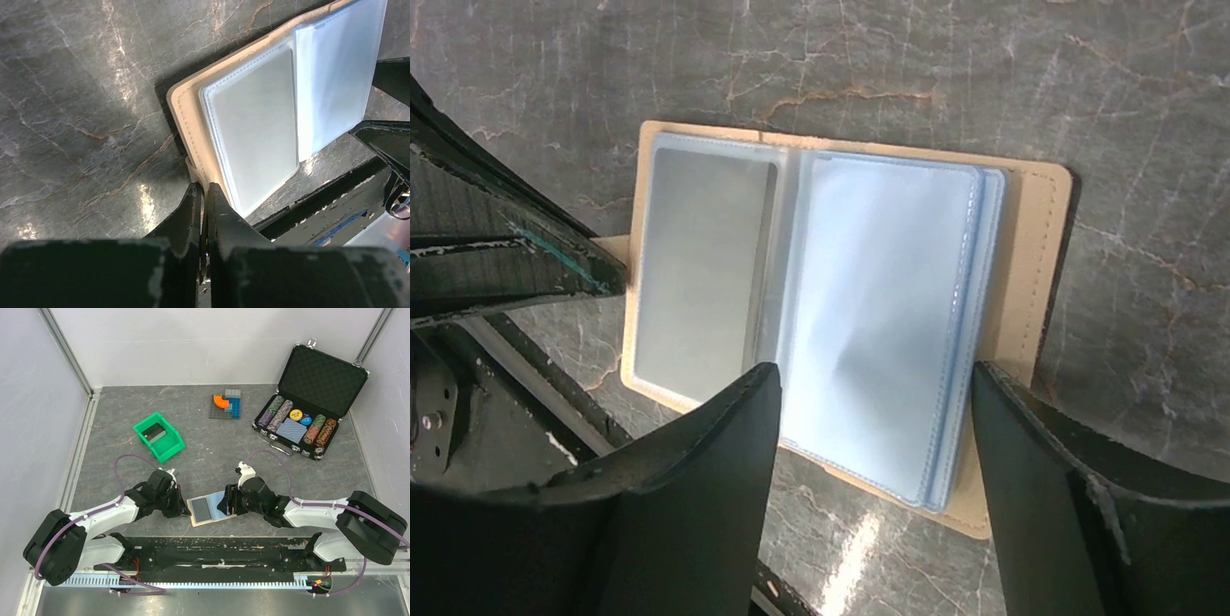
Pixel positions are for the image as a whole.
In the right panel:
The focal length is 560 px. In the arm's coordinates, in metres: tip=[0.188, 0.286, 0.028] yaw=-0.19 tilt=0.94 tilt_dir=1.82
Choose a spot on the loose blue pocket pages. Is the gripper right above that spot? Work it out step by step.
Loose blue pocket pages: at (884, 321)
Going straight down, the gripper lands at: (896, 367)
Error right in the picture ≈ -0.004 m
Error up in the picture ≈ 0.014 m
Picture right, in the arm's axes = (cos(yaw), sin(yaw)) = (cos(-0.19), sin(-0.19)) = (0.982, -0.189)
Picture up, in the arm's axes = (-sin(yaw), cos(yaw)) = (0.189, 0.982)
Move = error right * picture right + error up * picture up = -0.004 * (0.982, -0.189) + 0.014 * (0.189, 0.982) = (-0.001, 0.015) m
Target = tip + move = (0.188, 0.286) + (-0.001, 0.015) = (0.187, 0.301) m
Distance to move = sqrt((-0.001)^2 + 0.015^2) = 0.015 m
Lined up (within 0.02 m)? 0.015 < 0.02, so yes
